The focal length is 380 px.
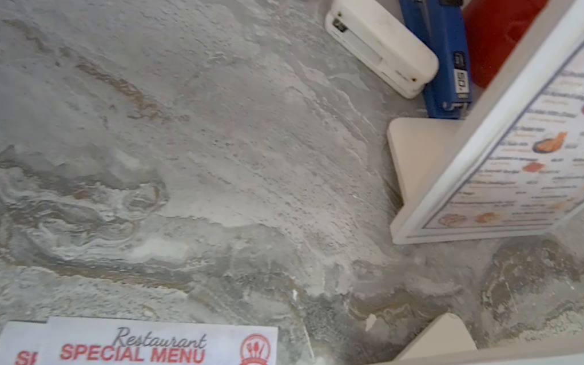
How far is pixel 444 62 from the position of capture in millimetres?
320

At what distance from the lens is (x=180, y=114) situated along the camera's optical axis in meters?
0.307

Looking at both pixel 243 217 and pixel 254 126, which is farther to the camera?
pixel 254 126

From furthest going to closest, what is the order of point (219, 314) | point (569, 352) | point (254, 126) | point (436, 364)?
1. point (254, 126)
2. point (219, 314)
3. point (436, 364)
4. point (569, 352)

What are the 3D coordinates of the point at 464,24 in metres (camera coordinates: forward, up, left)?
(0.345, 0.139, -0.163)

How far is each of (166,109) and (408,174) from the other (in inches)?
7.52

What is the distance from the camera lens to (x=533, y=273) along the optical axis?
0.317 metres

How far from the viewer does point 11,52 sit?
301mm

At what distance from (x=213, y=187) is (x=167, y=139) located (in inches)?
1.80

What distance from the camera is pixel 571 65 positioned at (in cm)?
15.9

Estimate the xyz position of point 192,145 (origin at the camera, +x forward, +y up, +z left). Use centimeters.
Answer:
(30.1, 2.5, 7.1)

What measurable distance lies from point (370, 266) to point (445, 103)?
14.9 centimetres

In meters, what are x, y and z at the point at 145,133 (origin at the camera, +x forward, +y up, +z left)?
(0.299, 0.033, 0.102)

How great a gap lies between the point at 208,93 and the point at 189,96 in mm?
14

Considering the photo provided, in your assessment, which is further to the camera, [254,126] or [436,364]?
[254,126]

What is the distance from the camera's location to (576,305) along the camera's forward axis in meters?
0.315

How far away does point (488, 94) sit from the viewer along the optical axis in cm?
18.0

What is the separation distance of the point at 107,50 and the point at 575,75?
0.307m

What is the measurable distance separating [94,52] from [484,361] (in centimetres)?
31.6

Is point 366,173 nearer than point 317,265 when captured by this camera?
No

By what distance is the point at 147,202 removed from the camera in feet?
0.935

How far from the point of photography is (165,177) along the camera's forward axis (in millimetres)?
292

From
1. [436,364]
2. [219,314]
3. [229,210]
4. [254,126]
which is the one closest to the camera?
[436,364]
